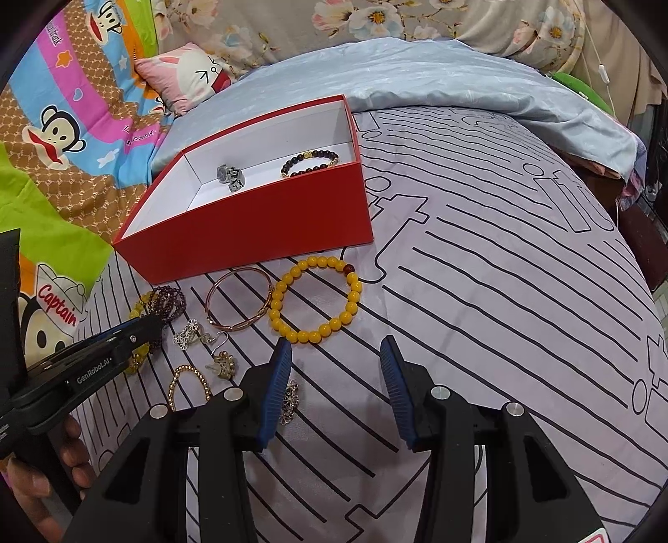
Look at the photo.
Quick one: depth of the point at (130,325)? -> Approximately 14.4 centimeters.
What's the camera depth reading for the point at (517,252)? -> Approximately 15.3 centimeters.
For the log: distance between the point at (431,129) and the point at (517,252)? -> Approximately 21.3 centimeters.
